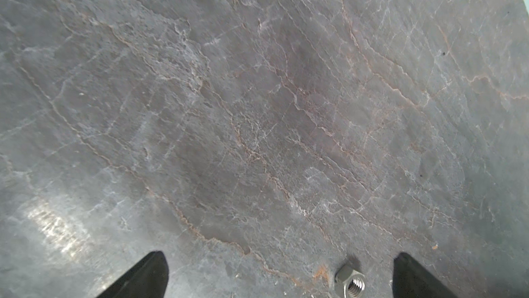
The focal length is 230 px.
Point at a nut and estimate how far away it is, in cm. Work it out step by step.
Pixel: (348, 278)
Opposite edges: (335, 275), (363, 293)
Size in the image = √((363 - 335)² + (293 - 275)²) = 33 px
True size ≈ 2.8 cm
Distance from the camera = focal length · true size / size in the image = 230 · 2.8 / 33 = 19.5 cm
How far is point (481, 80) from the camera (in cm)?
28.2
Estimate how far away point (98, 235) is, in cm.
13.4
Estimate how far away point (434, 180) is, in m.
0.24
